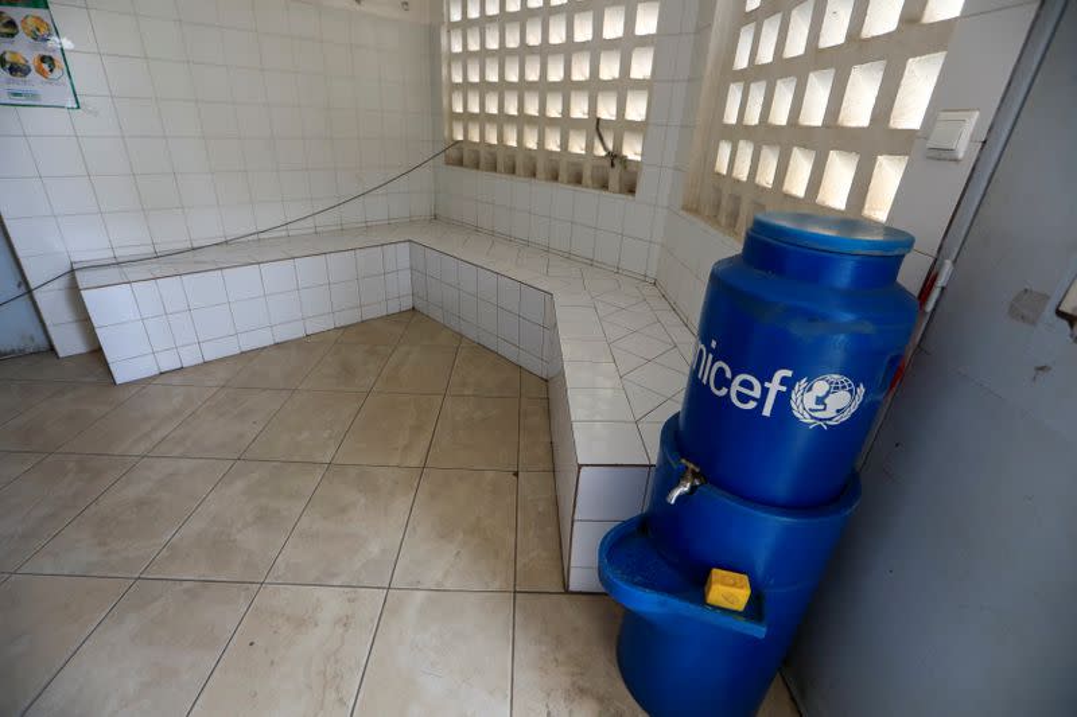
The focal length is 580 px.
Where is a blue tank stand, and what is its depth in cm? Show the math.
Pixel: (675, 577)
Edge pixels: (648, 712), (755, 505)
Apparent size = sqrt((755 - 648)**2 + (712 - 505)**2) = 233 px
Physical size ~ 52.7 cm
Depth = focal length * physical size / apparent size = 580 * 52.7 / 233 = 131.2 cm
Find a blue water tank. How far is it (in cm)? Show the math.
Pixel: (794, 355)
Edge pixels: (746, 498), (846, 218)
Apparent size = sqrt((846 - 746)**2 + (498 - 218)**2) = 297 px
Physical size ~ 56.6 cm
Depth = focal length * physical size / apparent size = 580 * 56.6 / 297 = 110.5 cm
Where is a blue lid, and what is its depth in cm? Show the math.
Pixel: (832, 233)
Edge pixels: (751, 222), (912, 244)
Apparent size = sqrt((912 - 751)**2 + (244 - 222)**2) = 162 px
Physical size ~ 30.2 cm
Depth = focal length * physical size / apparent size = 580 * 30.2 / 162 = 108.1 cm
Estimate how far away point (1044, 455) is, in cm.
102.8
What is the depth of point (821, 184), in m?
1.717
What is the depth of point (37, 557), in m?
1.919
